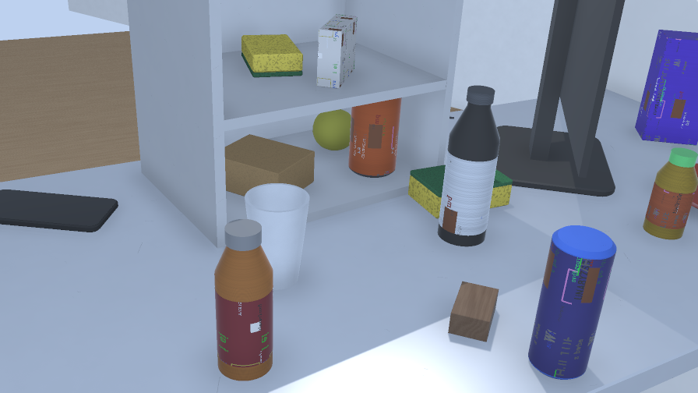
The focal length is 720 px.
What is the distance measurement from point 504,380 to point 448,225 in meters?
0.25

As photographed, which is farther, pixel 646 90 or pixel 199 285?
pixel 646 90

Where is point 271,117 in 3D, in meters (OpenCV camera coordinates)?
(-0.085, -0.087, 0.793)

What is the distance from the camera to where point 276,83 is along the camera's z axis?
0.88m

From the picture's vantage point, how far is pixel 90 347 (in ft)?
2.15

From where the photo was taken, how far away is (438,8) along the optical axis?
2.990 ft

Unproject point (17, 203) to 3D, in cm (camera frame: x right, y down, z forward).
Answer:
(-40.2, 0.9, 87.4)

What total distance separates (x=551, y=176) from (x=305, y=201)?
17.59 inches

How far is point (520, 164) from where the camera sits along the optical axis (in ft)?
3.47

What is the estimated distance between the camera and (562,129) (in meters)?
1.22

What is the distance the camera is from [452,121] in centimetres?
123.3

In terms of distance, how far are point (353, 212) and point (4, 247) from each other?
40.7 centimetres

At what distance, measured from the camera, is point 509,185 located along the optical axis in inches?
37.12

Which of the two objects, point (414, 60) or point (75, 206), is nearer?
point (75, 206)

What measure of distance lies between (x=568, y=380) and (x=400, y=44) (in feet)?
1.71

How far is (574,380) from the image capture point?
649mm

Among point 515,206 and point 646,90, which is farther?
point 646,90
